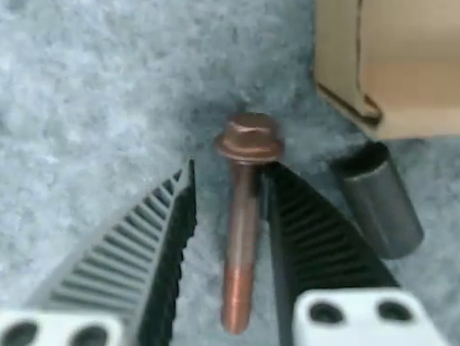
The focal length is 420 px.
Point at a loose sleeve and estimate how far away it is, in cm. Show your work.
Pixel: (377, 200)
Edge pixels: (355, 150), (404, 255)
Apparent size = √((404 − 355)² + (255 − 150)²) = 116 px
Real size ≈ 3.5 cm
Depth = focal length × real size ÷ apparent size = 420 × 3.5 ÷ 116 = 12.7 cm
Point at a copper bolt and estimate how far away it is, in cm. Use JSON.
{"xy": [243, 230], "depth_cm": 12.6}
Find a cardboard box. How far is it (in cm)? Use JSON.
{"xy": [444, 96], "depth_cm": 10.2}
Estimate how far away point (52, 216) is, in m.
0.132
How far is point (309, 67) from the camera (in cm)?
12.4
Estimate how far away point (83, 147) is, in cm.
12.6
